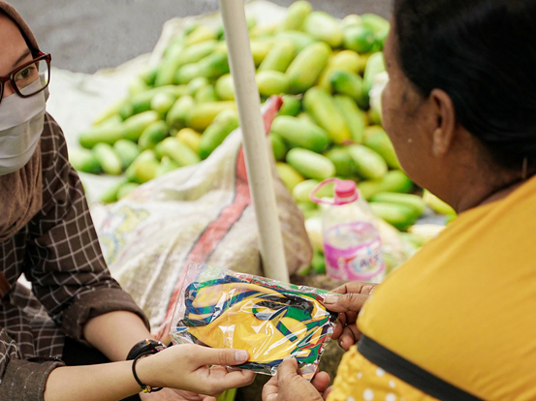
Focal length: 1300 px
Depth estimate for the clear plastic packet located at (253, 318), please. [centimeters] Roughly is fine. Digits only.

148

Q: distance between the clear plastic packet located at (253, 318) and the spot at pixel (26, 130), in centimeters? Roughly is fine. Digits only.

36

How do the spot at pixel (483, 73) and the spot at pixel (26, 130) compare, which is closer to the camera?

spot at pixel (483, 73)

How far is the spot at pixel (438, 23) from me, looking through this camera, in centimeters? Roughly is fine. Digits only.

113

What distance is the spot at pixel (414, 67) from the camera at, in centimeters? Roughly is fine. Digits only.

115

how far away is the spot at pixel (483, 73) from the spot at pixel (438, 23)
[centimeters] Roughly is fine. Digits only.

6

